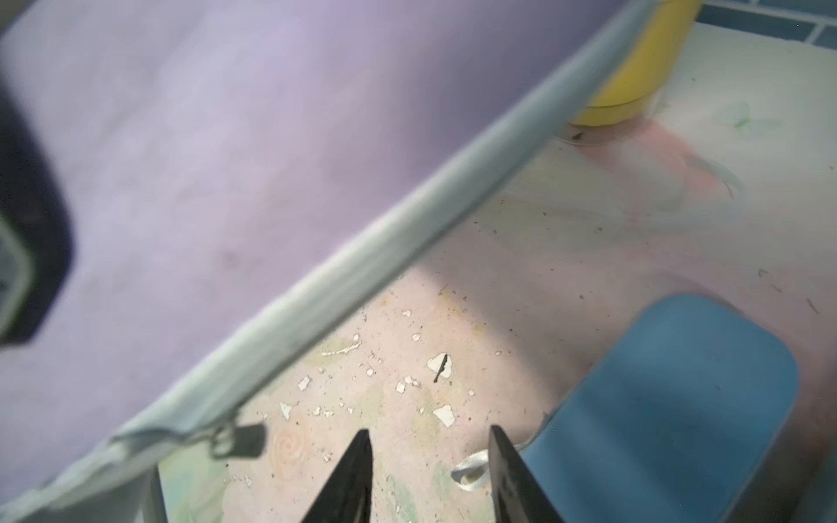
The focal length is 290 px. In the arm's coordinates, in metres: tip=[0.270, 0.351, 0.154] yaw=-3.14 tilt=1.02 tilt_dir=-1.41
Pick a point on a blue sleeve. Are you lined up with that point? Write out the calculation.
Blue sleeve: at (657, 408)
Going straight down, the gripper lands at: (472, 449)
Gap right in the image ≈ 0.108 m
Gap up in the image ≈ 0.018 m
Image right, in the arm's axes = (cos(yaw), sin(yaw)) = (cos(-3.14), sin(-3.14)) = (-1.000, -0.002)
Image up, in the arm's axes = (-sin(yaw), cos(yaw)) = (0.002, -1.000)
Move = gap right · image right + gap up · image up = 0.108 · (-1.000, -0.002) + 0.018 · (0.002, -1.000) = (-0.108, -0.018) m
Goal = tip + move = (0.270, 0.351) + (-0.108, -0.018) = (0.162, 0.333) m
Length of the move = √((-0.108)² + (-0.018)²) = 0.109 m
Lined up (within 0.02 m)? 0.109 ≥ 0.02, so no
